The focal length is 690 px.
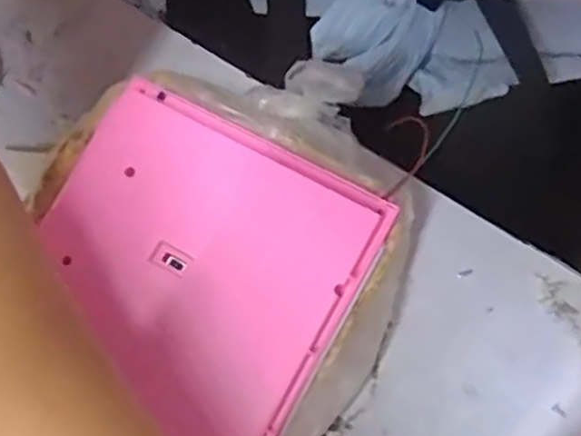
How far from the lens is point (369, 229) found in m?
0.287

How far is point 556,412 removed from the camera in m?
0.314

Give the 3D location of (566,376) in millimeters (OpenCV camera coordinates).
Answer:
(124, 72, 319)

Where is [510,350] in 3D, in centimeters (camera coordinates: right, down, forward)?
(10.1, 6.1, 32.4)

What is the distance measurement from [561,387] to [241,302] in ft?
0.508

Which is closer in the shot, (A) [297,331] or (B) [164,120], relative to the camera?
(A) [297,331]

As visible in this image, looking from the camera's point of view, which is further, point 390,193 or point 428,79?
point 428,79

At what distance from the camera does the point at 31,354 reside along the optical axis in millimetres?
170

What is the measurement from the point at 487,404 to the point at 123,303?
17.1cm

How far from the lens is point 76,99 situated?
360mm

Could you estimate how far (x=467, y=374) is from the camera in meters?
0.323

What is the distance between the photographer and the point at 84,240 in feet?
0.921

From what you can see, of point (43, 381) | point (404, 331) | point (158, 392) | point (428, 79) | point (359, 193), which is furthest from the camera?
point (428, 79)

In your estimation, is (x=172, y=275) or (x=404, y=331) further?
(x=404, y=331)

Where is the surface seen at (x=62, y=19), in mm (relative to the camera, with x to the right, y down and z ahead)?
(-121, -104, 368)

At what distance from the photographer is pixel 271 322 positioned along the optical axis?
27.1 cm

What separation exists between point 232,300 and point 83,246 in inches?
2.61

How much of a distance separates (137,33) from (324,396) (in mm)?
211

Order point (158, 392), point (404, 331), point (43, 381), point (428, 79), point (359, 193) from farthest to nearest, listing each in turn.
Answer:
1. point (428, 79)
2. point (404, 331)
3. point (359, 193)
4. point (158, 392)
5. point (43, 381)

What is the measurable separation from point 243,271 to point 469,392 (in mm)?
125

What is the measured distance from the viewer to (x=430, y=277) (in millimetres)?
333

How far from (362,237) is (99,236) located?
0.354 feet

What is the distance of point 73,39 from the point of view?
0.365 meters
